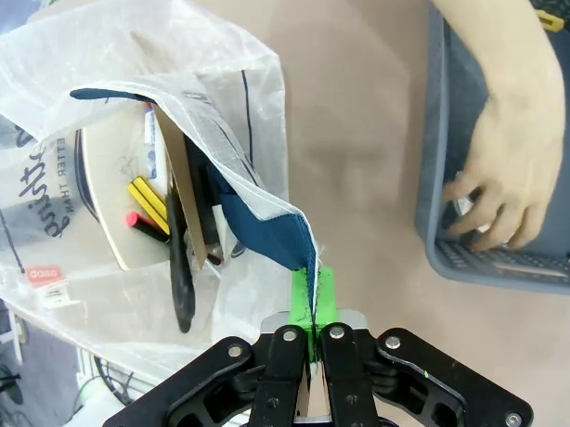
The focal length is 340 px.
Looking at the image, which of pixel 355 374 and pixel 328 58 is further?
pixel 328 58

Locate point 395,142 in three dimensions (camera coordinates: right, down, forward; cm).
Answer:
(11.9, -7.6, 34.2)

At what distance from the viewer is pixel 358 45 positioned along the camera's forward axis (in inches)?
13.60

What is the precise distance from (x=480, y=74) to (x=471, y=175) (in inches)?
6.79

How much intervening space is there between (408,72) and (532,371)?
40.6cm

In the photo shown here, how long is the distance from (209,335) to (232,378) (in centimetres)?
31.4

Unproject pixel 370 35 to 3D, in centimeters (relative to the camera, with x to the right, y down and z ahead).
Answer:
(9.9, -20.6, 34.2)

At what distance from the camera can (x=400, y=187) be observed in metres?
0.343

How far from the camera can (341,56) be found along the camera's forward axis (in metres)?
0.350

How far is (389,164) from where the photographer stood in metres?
0.344

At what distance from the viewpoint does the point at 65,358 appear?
1737mm

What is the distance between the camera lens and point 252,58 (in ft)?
1.154

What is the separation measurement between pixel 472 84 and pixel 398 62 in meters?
0.089

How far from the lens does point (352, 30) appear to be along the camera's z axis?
0.346 m

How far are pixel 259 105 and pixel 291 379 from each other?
31.6 cm

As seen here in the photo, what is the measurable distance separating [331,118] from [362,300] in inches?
7.98

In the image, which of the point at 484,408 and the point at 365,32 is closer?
the point at 484,408

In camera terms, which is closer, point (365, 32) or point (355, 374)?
point (355, 374)

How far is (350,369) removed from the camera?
0.087 meters

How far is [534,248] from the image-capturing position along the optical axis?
0.312 meters

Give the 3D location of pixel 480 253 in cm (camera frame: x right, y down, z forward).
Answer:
(18.7, 3.8, 28.2)
